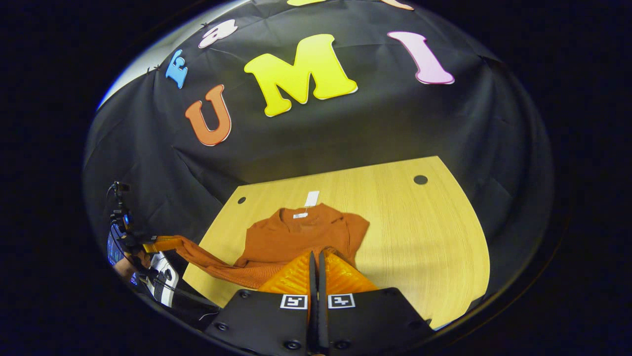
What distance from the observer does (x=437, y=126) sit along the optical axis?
1.534 feet

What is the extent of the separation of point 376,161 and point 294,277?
2.147 feet

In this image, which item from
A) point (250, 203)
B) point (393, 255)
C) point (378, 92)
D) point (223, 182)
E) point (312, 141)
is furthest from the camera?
point (223, 182)

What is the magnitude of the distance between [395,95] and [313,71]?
0.300m

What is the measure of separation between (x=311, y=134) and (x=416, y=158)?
47.8 centimetres

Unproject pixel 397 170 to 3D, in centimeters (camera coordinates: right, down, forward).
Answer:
(33.8, -5.5, 59.7)

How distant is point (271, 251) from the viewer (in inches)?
18.00

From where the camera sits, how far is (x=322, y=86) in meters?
0.457

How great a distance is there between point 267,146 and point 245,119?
170 mm

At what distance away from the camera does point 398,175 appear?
573 millimetres

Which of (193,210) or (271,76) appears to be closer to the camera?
(271,76)

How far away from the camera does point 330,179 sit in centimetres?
69.1

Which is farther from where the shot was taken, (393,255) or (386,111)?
(386,111)

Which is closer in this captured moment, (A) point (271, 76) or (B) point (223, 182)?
(A) point (271, 76)

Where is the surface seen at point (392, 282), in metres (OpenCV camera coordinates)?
(0.185, 0.275, 0.279)

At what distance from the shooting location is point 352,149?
0.626 meters

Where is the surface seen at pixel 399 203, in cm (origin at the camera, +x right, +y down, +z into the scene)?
(27.5, 8.2, 46.9)

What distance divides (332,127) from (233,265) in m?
0.691

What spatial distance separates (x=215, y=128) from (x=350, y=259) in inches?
32.12

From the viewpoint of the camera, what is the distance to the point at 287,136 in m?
0.612

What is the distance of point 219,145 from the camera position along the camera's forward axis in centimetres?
67.1

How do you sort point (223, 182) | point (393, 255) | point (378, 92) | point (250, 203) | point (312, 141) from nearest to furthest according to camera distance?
1. point (393, 255)
2. point (378, 92)
3. point (312, 141)
4. point (250, 203)
5. point (223, 182)

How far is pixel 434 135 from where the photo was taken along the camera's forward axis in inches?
19.80
